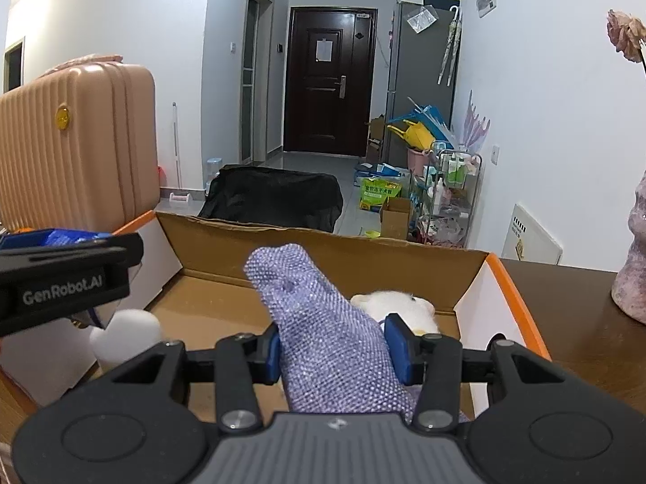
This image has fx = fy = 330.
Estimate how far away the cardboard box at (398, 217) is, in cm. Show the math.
Actual span ≈ 17.5 cm
Edge pixels: (380, 215), (409, 219)
Apparent span = √((409 − 380)² + (219 − 215)²) = 29 px
Distance = focal length × actual span / apparent span = 330 × 17.5 / 29 = 199.1 cm
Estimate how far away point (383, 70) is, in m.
3.87
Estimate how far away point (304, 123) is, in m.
4.31
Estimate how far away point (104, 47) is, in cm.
204.2
